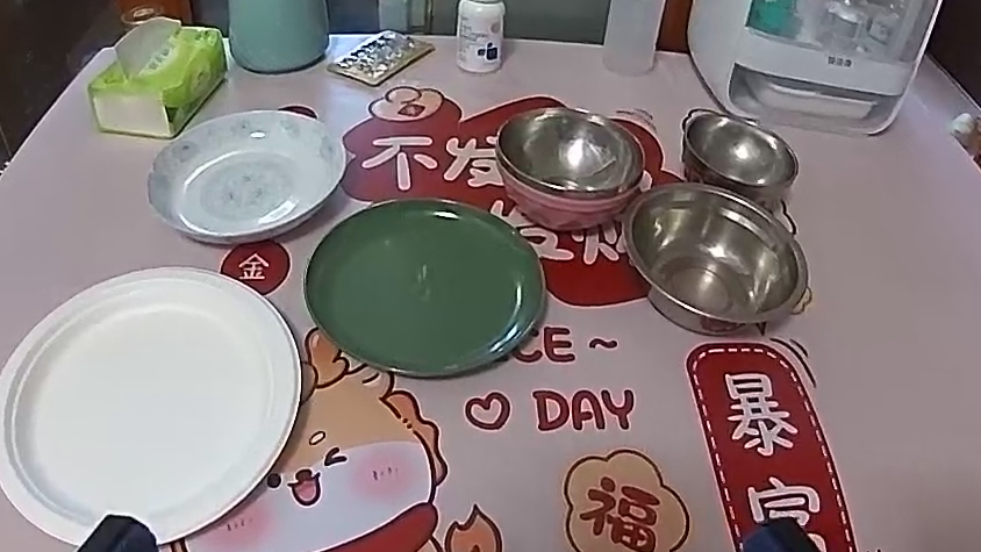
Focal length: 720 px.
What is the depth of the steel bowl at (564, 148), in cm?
59.2
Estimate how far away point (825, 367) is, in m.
0.504
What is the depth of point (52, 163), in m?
0.639
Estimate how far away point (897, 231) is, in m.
0.619
